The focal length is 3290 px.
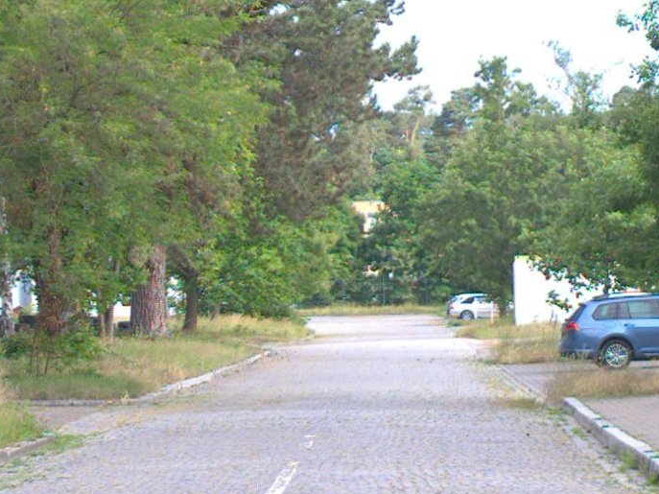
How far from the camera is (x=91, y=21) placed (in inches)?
1861

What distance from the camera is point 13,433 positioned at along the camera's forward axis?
107 ft

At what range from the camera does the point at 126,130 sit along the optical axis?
49.0m

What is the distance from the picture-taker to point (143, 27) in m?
46.7

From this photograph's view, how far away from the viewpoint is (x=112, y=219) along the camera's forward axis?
49.0 m

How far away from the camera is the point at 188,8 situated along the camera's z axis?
157 ft
